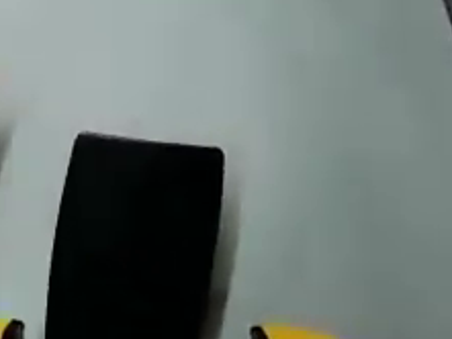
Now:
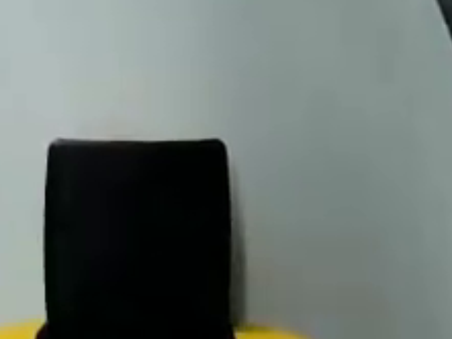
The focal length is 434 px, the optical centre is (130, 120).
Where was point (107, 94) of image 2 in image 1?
[156, 109]
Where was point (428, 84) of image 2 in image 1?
[446, 152]
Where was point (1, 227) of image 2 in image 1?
[39, 198]
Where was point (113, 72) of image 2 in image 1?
[165, 92]
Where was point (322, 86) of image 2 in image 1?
[345, 136]
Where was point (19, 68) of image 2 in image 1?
[86, 73]
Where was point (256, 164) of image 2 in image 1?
[273, 190]
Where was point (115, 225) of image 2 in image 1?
[137, 199]
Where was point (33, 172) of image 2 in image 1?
hidden
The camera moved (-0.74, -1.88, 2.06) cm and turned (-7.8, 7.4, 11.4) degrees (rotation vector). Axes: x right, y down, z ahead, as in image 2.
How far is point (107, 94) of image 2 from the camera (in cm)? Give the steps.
Match in image 1: (156, 109)
Lens distortion: small
Corrected for the turn = (156, 109) rotated by (7.8, -7.4, -11.4) degrees = (91, 50)
Parallax in y = 50 - 94 = -44 px
Pixels from centre = 50 - 120 = -70 px
Depth = (focal length * move down - pixels from centre * move ahead) / parallax = (434 * (-1.88) - (-70) * 2.06) / (-44) = (-815.92 - (-144.2)) / (-44) = -671.72 / (-44) = 15.3 cm
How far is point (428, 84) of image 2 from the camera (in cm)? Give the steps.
Match in image 1: (446, 152)
Lens distortion: too large to triangulate
Estimated depth: about 14.9 cm
